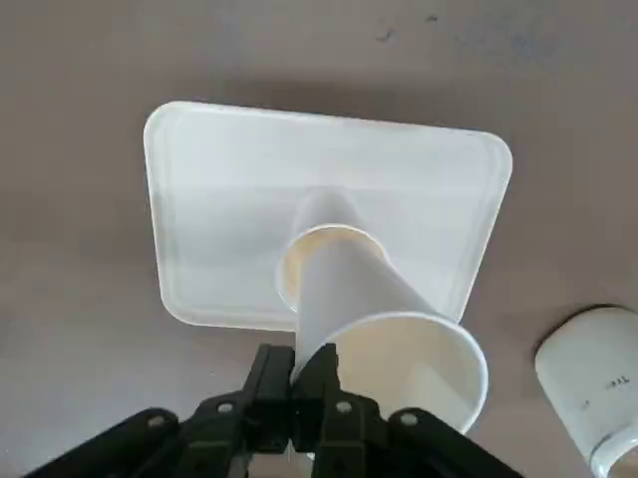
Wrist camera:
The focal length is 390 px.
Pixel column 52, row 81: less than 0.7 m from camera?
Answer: Yes.
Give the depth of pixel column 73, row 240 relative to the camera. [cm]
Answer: 35.6 cm.
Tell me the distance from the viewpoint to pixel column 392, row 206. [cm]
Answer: 34.3 cm.
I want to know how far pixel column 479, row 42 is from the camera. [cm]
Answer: 28.5 cm.
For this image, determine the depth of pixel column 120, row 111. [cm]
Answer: 30.3 cm.
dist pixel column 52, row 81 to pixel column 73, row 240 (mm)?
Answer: 140 mm.
